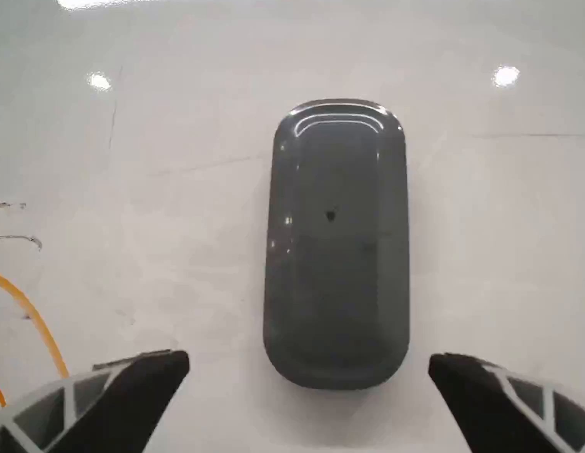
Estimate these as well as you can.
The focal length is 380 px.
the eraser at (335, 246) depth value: 5.9 in
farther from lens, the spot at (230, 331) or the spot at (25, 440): The spot at (230, 331)
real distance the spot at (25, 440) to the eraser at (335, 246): 4.6 in
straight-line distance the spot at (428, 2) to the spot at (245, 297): 7.7 in
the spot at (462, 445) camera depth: 5.7 in
